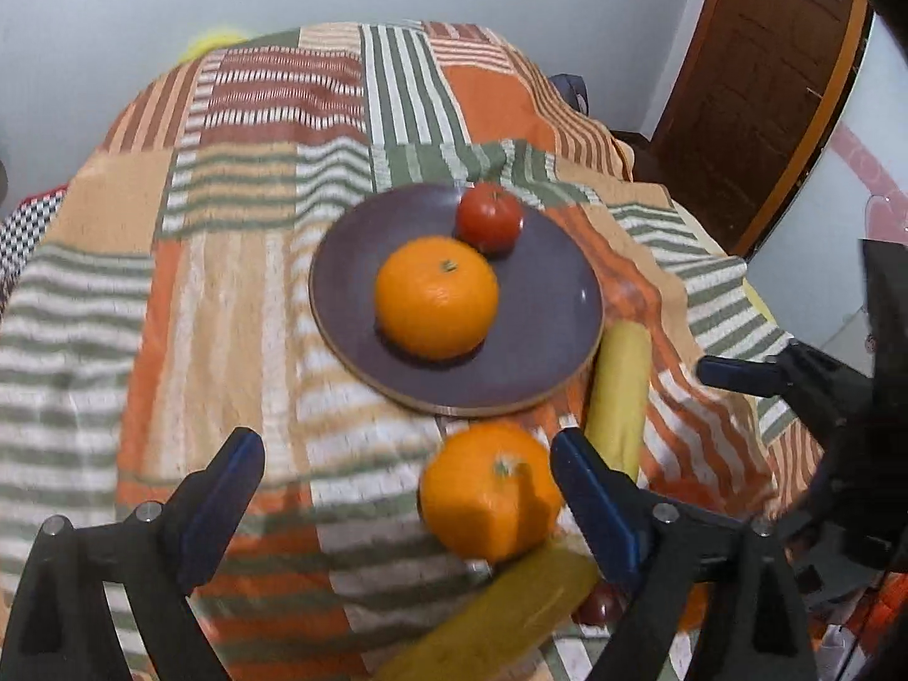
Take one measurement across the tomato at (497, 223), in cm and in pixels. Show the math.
Physical size ≈ 4.6 cm
Opposite edges: (459, 202), (519, 235)
Apparent size = √((519 - 459)² + (235 - 202)²) = 68 px
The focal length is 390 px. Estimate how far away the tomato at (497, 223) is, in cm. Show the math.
Depth = focal length × physical size / apparent size = 390 × 4.6 / 68 = 26.4 cm
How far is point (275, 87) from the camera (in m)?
0.331
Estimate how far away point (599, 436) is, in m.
0.169
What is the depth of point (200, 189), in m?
0.279
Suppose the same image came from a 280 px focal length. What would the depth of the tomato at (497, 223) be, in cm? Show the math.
Depth = focal length × physical size / apparent size = 280 × 4.6 / 68 = 18.9 cm
